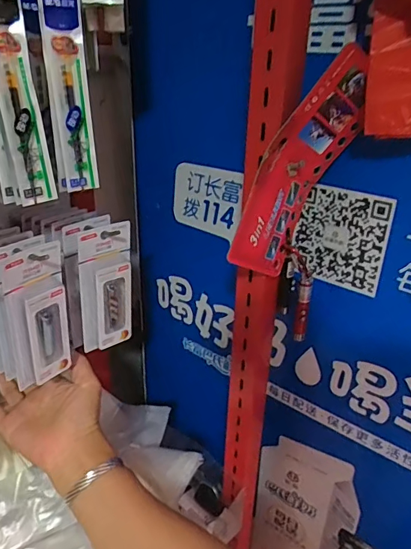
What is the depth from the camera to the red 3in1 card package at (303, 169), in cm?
34.5
